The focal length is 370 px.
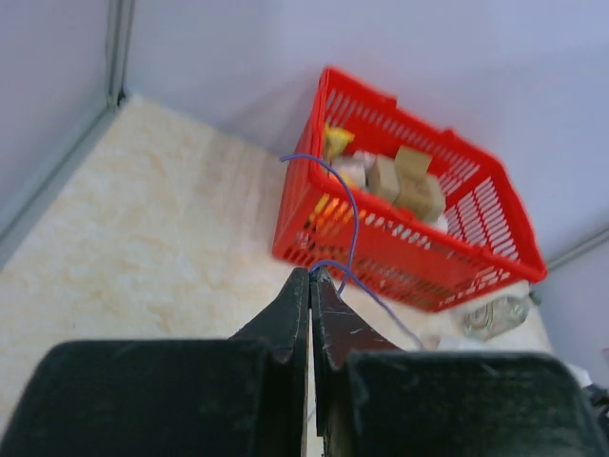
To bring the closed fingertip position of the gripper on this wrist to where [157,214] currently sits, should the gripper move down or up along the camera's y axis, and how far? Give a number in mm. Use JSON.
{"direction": "up", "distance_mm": 43}

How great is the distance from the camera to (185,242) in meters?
0.613

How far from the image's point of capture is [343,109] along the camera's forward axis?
73.4cm

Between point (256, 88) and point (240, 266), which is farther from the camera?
point (256, 88)

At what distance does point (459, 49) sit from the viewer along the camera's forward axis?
662 mm

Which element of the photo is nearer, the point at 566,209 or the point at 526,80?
the point at 526,80

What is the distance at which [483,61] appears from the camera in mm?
675

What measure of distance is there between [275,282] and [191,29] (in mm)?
483

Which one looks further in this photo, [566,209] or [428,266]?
[566,209]

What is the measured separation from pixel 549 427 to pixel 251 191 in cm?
73.8

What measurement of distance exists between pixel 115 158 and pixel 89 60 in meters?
0.166

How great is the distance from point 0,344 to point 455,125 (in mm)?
828

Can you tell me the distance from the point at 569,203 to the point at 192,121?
0.914 metres

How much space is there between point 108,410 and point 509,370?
3.4cm

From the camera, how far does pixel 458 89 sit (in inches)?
28.29

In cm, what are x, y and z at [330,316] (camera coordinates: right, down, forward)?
(0.5, 2.2, 9.4)

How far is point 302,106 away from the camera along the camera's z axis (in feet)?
2.524

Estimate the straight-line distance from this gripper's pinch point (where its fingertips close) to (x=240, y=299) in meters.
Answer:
0.474

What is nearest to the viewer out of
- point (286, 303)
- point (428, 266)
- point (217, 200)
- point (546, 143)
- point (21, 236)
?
point (286, 303)

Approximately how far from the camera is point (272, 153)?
2.791 feet

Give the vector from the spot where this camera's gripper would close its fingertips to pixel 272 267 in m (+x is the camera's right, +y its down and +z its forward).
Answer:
(-0.067, 0.048, 0.517)

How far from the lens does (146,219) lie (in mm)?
604

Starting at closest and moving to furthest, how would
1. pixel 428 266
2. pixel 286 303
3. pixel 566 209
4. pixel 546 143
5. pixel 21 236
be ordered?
pixel 286 303
pixel 21 236
pixel 428 266
pixel 546 143
pixel 566 209

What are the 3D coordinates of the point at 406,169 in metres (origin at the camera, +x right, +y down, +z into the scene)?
(0.202, -0.123, 0.770)

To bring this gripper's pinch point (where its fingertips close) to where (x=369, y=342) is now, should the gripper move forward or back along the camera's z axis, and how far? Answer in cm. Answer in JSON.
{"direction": "back", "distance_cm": 11.5}

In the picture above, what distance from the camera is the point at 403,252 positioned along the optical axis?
1.986ft

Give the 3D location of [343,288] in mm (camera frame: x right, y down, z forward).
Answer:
(63, 111, 703)
